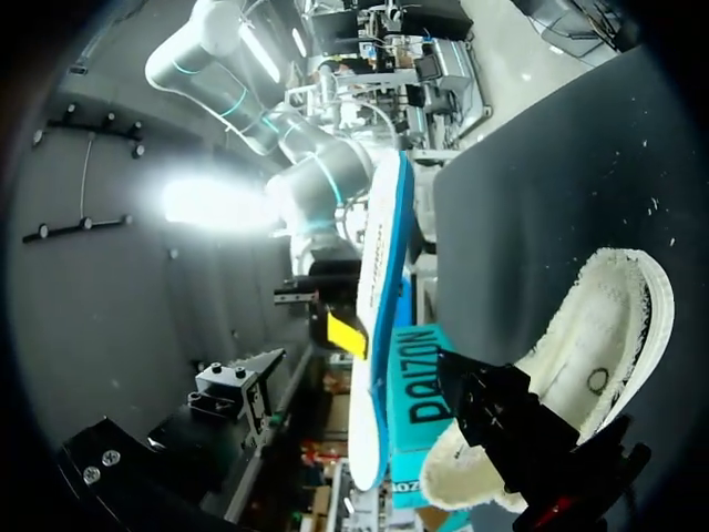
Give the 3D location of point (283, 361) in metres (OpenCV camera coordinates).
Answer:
(-0.035, 0.040, 0.097)

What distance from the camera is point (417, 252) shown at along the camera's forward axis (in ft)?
3.954

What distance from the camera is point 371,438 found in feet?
0.419

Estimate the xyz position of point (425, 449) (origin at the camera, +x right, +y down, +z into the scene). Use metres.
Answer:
(0.089, 0.244, 0.247)

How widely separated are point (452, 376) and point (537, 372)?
8.1 centimetres

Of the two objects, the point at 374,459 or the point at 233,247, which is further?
the point at 233,247

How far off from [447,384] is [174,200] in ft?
6.963

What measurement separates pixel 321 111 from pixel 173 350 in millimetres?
2774

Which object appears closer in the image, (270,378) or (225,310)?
(270,378)

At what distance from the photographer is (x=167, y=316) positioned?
1861mm

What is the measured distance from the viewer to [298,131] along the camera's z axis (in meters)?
0.431

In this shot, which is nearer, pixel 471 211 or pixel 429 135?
pixel 471 211

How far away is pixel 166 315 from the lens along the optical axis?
6.062ft

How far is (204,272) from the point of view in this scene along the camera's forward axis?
2.499 metres

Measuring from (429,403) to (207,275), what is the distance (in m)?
3.076

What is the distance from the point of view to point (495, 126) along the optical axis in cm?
118.0

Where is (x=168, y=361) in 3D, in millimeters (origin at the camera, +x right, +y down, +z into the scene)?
(-2115, 983, 1783)

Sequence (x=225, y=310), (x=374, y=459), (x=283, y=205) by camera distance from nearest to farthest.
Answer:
(x=374, y=459), (x=283, y=205), (x=225, y=310)

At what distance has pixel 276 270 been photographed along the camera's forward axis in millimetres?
4568

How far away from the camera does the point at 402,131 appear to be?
2.847 meters

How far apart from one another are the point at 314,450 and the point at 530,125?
10.589ft

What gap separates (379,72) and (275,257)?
381.9 cm

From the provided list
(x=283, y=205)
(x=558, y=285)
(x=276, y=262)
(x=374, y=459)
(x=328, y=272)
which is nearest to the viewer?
(x=374, y=459)
